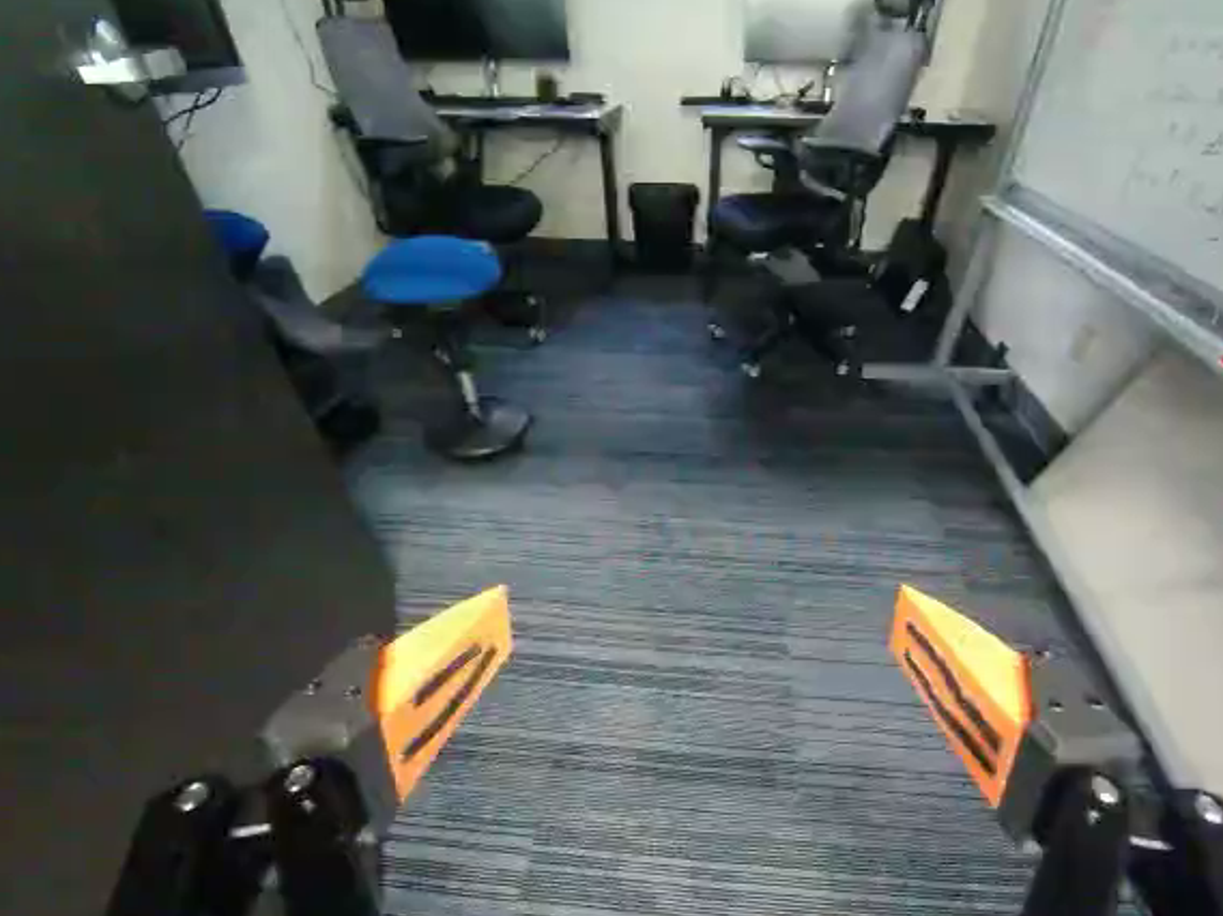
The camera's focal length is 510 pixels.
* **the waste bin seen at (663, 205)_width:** 0.31 meters
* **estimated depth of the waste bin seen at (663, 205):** 2.62 meters
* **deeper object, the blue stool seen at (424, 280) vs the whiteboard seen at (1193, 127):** the blue stool
